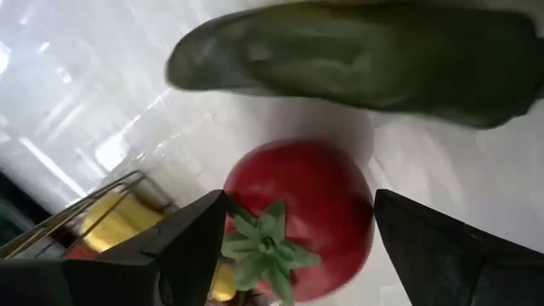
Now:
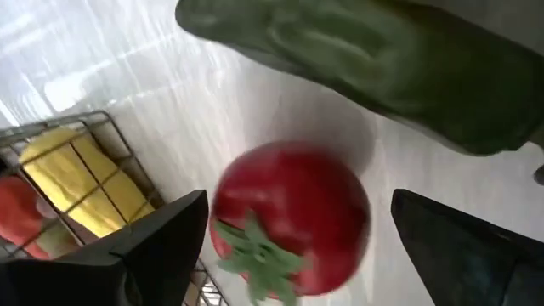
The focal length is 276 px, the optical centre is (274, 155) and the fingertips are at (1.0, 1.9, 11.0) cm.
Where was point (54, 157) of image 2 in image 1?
[108, 222]
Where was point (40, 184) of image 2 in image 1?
[101, 249]
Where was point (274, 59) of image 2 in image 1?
[262, 89]
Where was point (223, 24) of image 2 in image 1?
[208, 71]
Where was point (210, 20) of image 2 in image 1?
[196, 72]
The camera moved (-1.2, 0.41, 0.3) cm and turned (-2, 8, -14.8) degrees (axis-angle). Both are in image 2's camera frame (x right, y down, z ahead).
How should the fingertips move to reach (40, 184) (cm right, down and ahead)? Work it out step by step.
Same point in image 1: (101, 249)
Lens distortion: small
Corrected for the turn = (101, 249) rotated by (2, -8, 14.8) degrees = (24, 191)
Shift in x = 24 - 40 = -16 px
Pixels from centre = 24 - 274 = -250 px
Depth = (focal length * move right - pixels from centre * move ahead) / shift = (276 * (-1.2) - (-250) * 0.3) / (-16) = (-331.2 - (-75)) / (-16) = -256.2 / (-16) = 16.0 cm
Right of the camera: about -13.8 cm
Down from the camera: about 1.7 cm
Offset = (right, down, depth) - fingertips = (-13.8, 1.7, 16.0) - (1.0, 1.9, 11.0) = (-14.8, -0.2, 5.0) cm
Between the fingers? no
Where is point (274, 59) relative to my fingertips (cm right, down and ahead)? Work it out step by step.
Same point in image 1: (262, 89)
Lens distortion: small
Corrected for the turn = (262, 89) rotated by (2, -8, 14.8) degrees = (242, 72)
Shift in x = 242 - 274 = -32 px
Pixels from centre = 242 - 274 = -32 px
Depth = (focal length * move right - pixels from centre * move ahead) / shift = (276 * (-1.2) - (-32) * 0.3) / (-32) = (-331.2 - (-9.6)) / (-32) = -321.6 / (-32) = 10.1 cm
Right of the camera = (x - centre x) * depth / focal length = (274 - 274) * 10.1 / 276 = 0.0 cm
Down from the camera = (y - centre y) * depth / focal length = (59 - 155) * 10.1 / 276 = -3.5 cm
Offset = (right, down, depth) - fingertips = (0.0, -3.5, 10.1) - (1.0, 1.9, 11.0) = (-1.0, -5.4, -0.9) cm
Between the fingers? no
